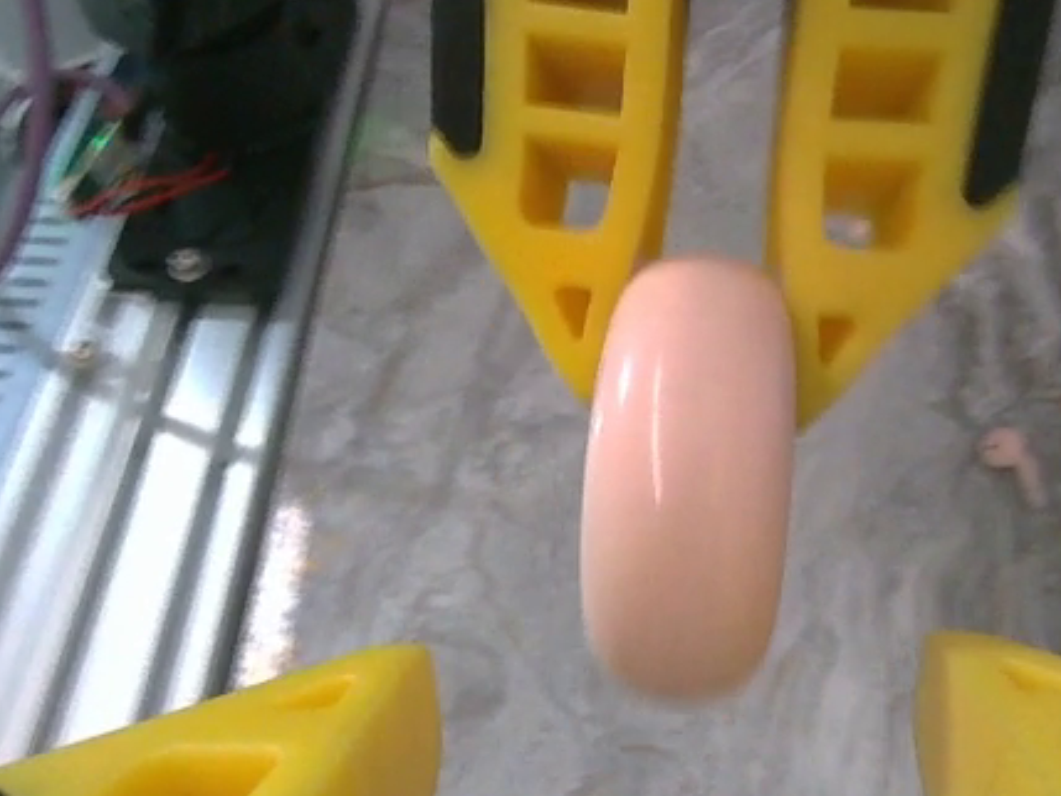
Operator: how long is the case seen at column 688, row 480 actually, not in the image
(in metres) Tell me briefly.
Robot: 0.043 m end to end.
Operator: how wide would u say the case seen at column 688, row 480 is
(in metres) Tell me briefly.
Robot: 0.019 m, roughly.
Operator: Please tell me the depth of the case seen at column 688, row 480 as seen from the camera. (in metres) Tell me briefly.
Robot: Approximately 0.085 m.
